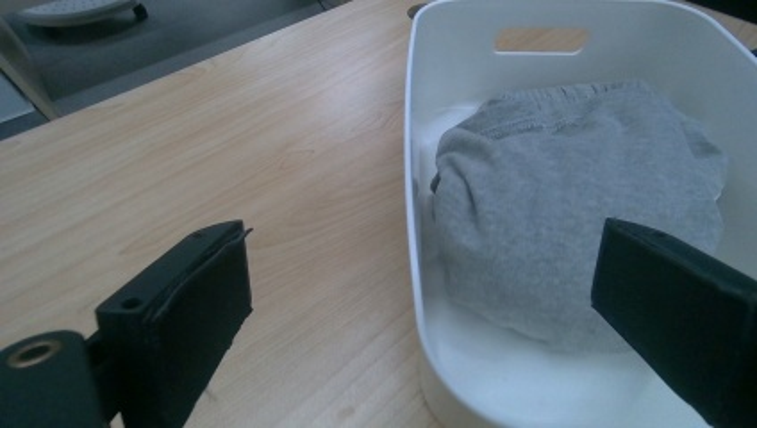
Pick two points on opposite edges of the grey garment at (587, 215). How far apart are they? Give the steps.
True size ≈ 14.5 cm
Edges: (434, 215), (718, 215)
Apparent size = 718 − 434 = 284 px
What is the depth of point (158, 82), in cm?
37.8
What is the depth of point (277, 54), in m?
0.406
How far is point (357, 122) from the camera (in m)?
0.339
